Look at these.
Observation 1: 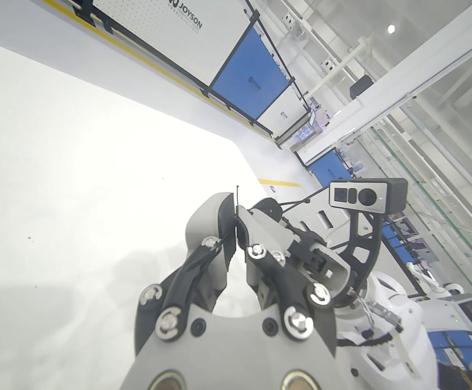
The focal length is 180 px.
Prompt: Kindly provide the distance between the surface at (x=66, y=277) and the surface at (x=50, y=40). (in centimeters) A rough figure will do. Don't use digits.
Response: one hundred seventy-seven centimetres

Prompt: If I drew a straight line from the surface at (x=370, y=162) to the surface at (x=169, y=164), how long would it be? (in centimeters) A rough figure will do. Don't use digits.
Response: four hundred ninety-nine centimetres

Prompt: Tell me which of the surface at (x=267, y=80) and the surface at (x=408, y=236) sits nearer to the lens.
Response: the surface at (x=267, y=80)

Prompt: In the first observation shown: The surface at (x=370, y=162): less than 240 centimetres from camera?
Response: no

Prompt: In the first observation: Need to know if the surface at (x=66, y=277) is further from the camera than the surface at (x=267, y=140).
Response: no

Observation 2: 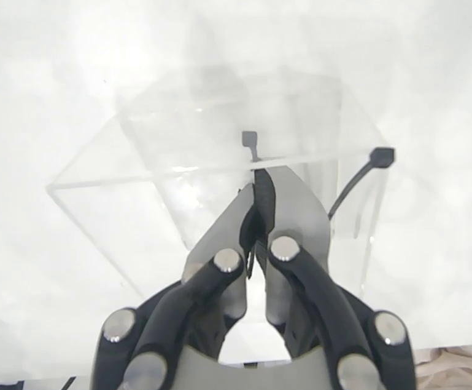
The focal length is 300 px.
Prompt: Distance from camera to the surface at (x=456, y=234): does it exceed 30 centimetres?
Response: no

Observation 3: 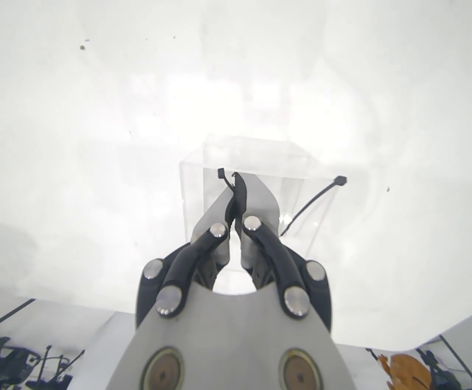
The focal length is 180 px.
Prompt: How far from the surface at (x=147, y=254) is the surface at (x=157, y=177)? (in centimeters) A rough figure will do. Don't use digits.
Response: eleven centimetres

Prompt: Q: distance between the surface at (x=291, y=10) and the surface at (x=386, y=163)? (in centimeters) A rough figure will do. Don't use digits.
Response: twelve centimetres

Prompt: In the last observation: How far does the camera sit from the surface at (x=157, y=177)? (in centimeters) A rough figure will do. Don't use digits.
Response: fifteen centimetres

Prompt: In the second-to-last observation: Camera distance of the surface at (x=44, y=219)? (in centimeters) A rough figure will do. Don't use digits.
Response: sixteen centimetres

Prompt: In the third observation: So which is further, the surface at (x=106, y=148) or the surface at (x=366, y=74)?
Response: the surface at (x=106, y=148)

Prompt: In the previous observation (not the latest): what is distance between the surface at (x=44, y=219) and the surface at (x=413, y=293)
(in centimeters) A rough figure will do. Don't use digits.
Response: twenty-four centimetres

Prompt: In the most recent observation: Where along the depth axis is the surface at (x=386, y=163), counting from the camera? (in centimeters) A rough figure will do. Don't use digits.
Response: thirteen centimetres

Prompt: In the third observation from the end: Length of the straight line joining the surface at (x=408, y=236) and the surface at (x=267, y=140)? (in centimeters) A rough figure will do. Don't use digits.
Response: three hundred seventy-six centimetres

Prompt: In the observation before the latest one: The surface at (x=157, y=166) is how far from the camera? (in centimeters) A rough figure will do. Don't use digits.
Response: thirteen centimetres

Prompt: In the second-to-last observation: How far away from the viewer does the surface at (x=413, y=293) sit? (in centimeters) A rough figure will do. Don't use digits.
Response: nineteen centimetres

